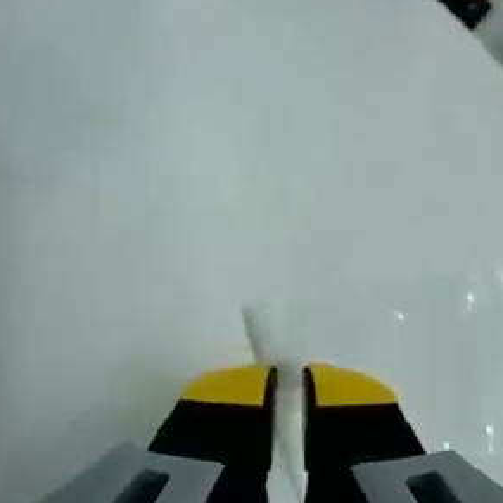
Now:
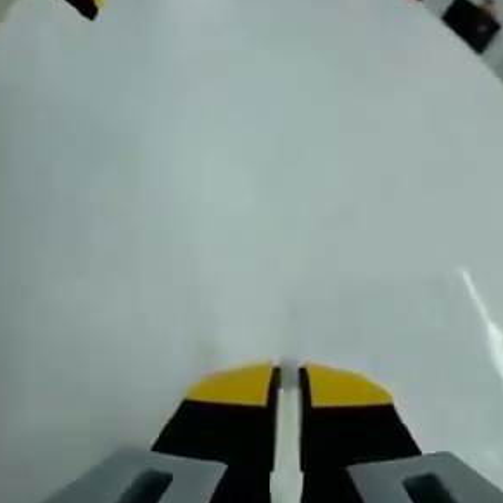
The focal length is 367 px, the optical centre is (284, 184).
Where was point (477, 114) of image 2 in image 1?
[470, 86]
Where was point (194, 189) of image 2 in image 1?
[137, 140]
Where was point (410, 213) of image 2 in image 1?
[401, 181]
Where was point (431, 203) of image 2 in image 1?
[424, 171]
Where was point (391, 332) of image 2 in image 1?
[379, 323]
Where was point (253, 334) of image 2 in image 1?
[199, 325]
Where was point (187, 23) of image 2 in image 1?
out of view
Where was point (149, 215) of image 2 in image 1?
[78, 170]
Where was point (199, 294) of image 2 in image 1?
[131, 271]
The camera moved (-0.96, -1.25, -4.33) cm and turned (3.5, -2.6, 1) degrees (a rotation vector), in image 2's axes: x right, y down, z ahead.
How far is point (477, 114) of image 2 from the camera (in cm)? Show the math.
Match in image 1: (470, 86)
Lens distortion: too large to triangulate
Estimated depth: about 58.6 cm
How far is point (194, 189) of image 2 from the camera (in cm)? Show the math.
Match in image 1: (137, 140)
Lens distortion: too large to triangulate
Estimated depth: about 21.3 cm
